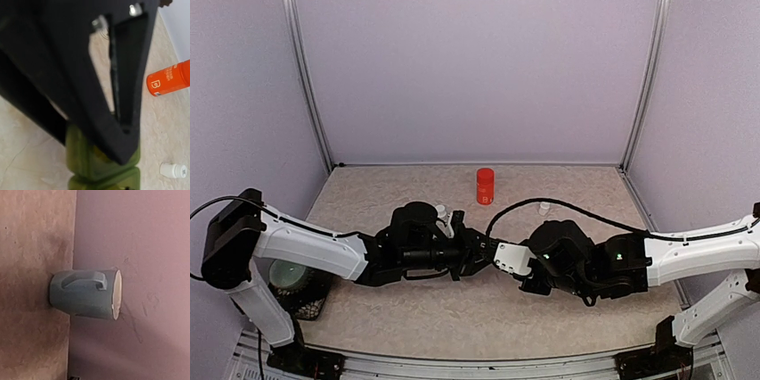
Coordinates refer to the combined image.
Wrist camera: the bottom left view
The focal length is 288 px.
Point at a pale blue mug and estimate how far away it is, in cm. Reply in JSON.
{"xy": [84, 295], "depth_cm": 44.0}
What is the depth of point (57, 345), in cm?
54.2
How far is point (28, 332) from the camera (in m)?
0.421
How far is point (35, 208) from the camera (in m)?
0.393
